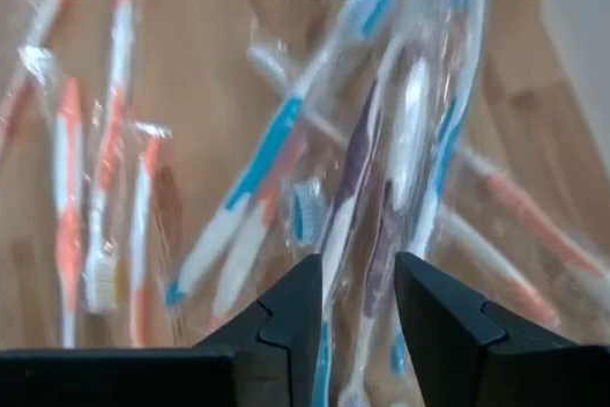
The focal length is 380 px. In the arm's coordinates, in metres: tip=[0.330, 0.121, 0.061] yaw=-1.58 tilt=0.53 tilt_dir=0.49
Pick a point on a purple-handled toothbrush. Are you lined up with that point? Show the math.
Purple-handled toothbrush: pixel (350, 191)
Where the gripper would land: (388, 257)
Offset right in the image ~ -0.013 m
Offset up in the image ~ 0.029 m
Image right, in the arm's axes = (cos(yaw), sin(yaw)) = (cos(-1.58), sin(-1.58)) = (-0.009, -1.000)
Image up, in the arm's axes = (-sin(yaw), cos(yaw)) = (1.000, -0.009)
Move = offset right * image right + offset up * image up = -0.013 * (-0.009, -1.000) + 0.029 * (1.000, -0.009) = (0.029, 0.013) m
New position = tip + move = (0.330, 0.121) + (0.029, 0.013) = (0.359, 0.134) m
Length of the move = sqrt(0.029**2 + 0.013**2) = 0.032 m
Lined up (within 0.02 m)? 0.032 >= 0.02, so no
